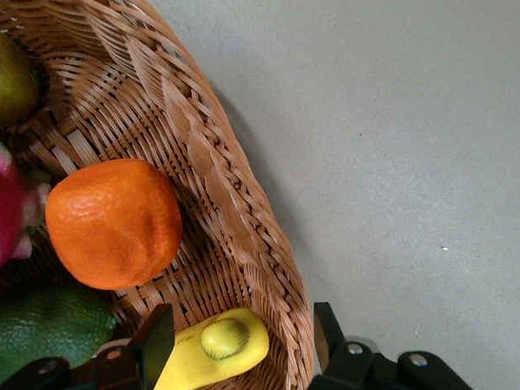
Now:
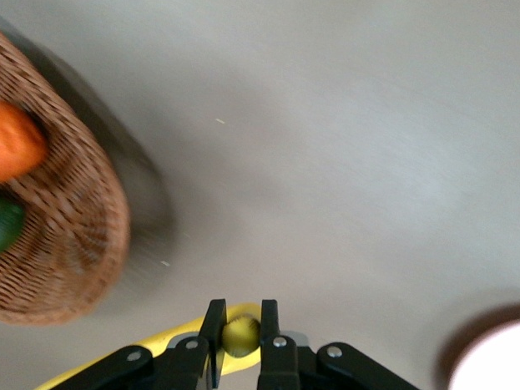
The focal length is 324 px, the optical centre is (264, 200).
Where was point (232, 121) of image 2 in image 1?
[463, 254]
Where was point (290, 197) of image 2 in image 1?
[511, 374]
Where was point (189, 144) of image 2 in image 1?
[387, 270]
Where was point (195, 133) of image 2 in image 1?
[403, 257]
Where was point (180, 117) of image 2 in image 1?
[389, 231]
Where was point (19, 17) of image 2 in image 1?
[193, 37]
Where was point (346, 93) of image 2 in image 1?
out of view
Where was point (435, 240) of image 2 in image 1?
out of view
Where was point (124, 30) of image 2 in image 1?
[347, 91]
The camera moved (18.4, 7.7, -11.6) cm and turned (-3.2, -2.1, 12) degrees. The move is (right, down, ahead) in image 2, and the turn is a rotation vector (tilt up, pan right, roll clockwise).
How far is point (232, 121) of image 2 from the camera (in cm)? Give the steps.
Same point in image 1: (463, 254)
Lens distortion: small
Corrected for the turn = (463, 254) rotated by (3.2, 2.1, -12) degrees = (484, 192)
Shift in x = 484 - 232 = 252 px
Pixels from centre = 484 - 264 = 220 px
Depth = (focal length · move right - pixels from centre · move ahead) / shift = (324 · 18.4 - 220 · (-11.6)) / 252 = (5961.6 - (-2552)) / 252 = 8513.6 / 252 = 33.8 cm
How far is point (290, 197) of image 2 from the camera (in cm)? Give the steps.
Same point in image 1: (511, 374)
Lens distortion: small
Corrected for the turn = (511, 374) rotated by (3.2, 2.1, -12) degrees = (554, 300)
Shift in x = 554 - 290 = 264 px
Pixels from centre = 554 - 264 = 290 px
Depth = (focal length · move right - pixels from centre · move ahead) / shift = (324 · 18.4 - 290 · (-11.6)) / 264 = (5961.6 - (-3364)) / 264 = 9325.6 / 264 = 35.3 cm
